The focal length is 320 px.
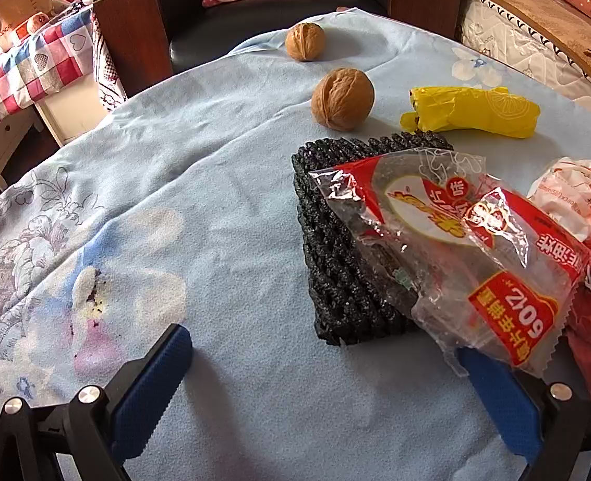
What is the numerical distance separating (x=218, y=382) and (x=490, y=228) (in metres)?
0.108

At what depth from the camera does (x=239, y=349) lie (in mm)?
115

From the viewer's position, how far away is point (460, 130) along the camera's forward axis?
168 millimetres

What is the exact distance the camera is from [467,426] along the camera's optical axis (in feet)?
0.289

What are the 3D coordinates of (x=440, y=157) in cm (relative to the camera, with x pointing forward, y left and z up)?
(11.2, -5.5, 3.2)

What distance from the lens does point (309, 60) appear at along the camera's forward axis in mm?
227

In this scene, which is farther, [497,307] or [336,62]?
[336,62]

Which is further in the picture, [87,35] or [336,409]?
[87,35]

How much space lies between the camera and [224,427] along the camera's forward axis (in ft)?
0.324

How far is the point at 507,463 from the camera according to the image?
0.076 m

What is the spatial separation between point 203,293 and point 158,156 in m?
0.099

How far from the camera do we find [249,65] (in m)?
0.225

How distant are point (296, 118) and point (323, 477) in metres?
0.184

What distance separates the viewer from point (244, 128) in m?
0.189

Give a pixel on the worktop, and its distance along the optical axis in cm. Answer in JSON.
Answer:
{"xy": [235, 172], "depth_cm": 16.7}

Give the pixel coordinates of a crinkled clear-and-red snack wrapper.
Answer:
(463, 246)

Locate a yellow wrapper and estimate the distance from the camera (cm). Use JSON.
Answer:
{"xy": [472, 118], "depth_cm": 15.1}

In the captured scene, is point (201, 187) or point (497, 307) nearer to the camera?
point (497, 307)

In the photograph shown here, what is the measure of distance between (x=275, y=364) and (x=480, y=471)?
0.284ft

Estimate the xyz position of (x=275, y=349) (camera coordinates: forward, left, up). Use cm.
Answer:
(11.4, 0.8, -4.0)
